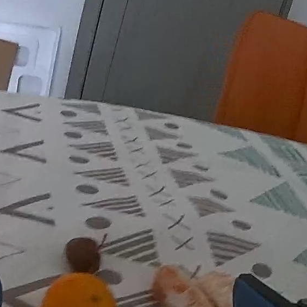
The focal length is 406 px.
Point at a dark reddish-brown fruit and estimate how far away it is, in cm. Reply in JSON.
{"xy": [82, 252], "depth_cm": 25.0}
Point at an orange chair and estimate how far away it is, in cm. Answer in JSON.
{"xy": [302, 81], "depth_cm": 79.9}
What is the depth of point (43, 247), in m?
0.264
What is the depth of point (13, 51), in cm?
152.8
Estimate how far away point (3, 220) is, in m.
0.278
